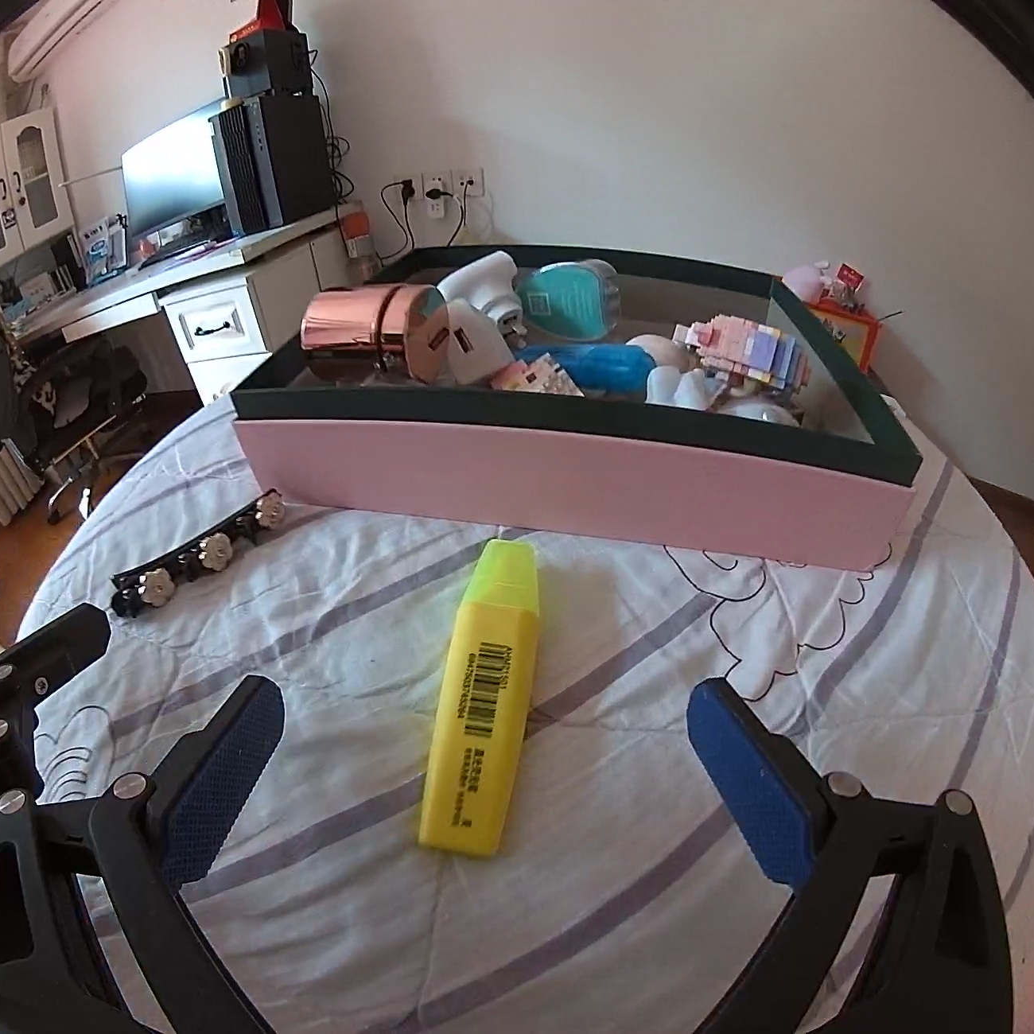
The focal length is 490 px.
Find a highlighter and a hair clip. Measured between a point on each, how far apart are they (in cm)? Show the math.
Highlighter: pixel (489, 713), depth ≈ 12.9 cm
Hair clip: pixel (197, 557), depth ≈ 18.4 cm
Offset in the image plane ≈ 12.9 cm
Depth offset = 18.4 - 12.9 = 5.5 cm
Total distance = √(offset in the image plane² + depth offset²) = √(12.9² + 5.5²) = 14.0 cm
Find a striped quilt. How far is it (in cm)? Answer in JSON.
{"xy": [651, 915], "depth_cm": 9.4}
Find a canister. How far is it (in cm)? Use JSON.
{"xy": [364, 327], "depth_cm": 18.1}
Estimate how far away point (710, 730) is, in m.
0.10
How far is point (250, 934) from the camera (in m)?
0.09
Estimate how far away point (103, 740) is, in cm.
13.0
